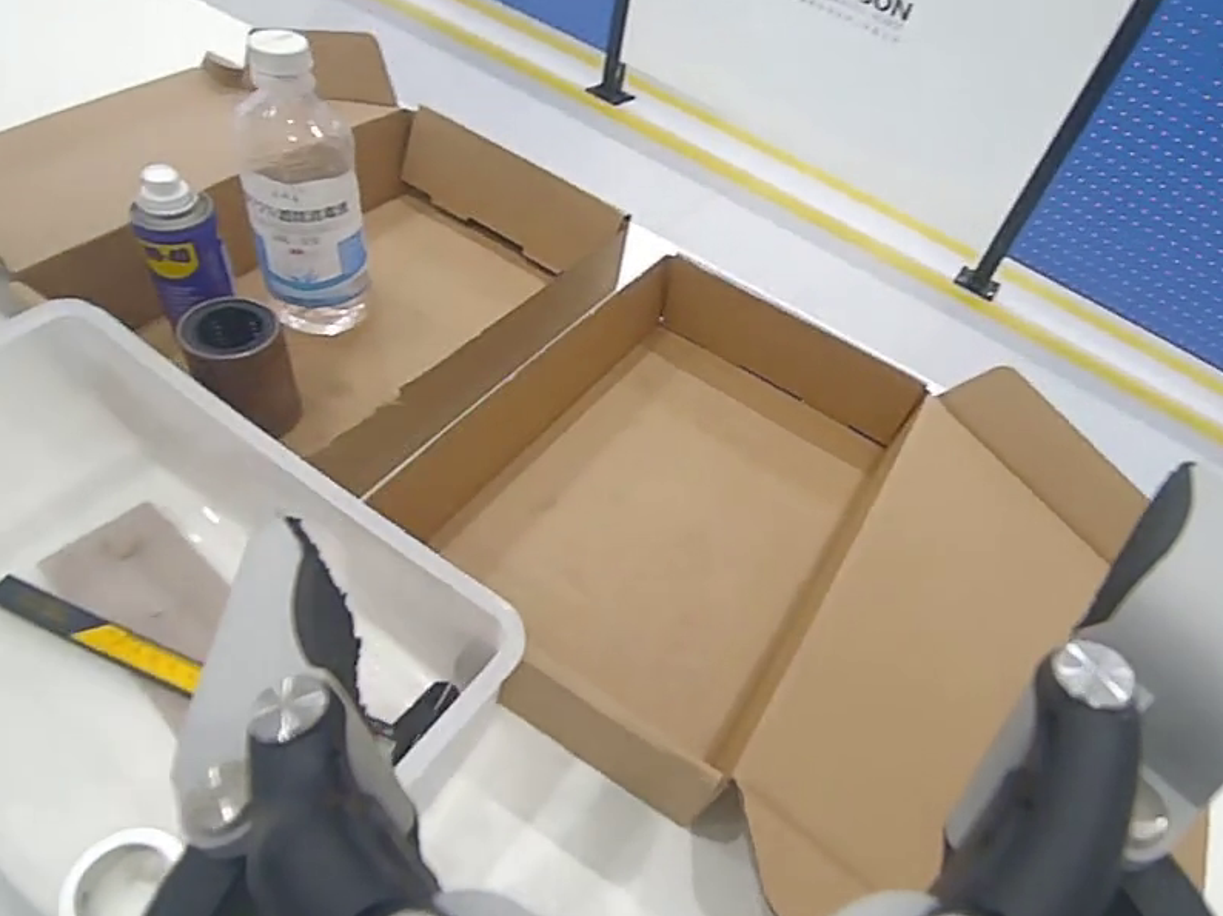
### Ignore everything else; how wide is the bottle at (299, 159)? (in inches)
approx. 2.5 in

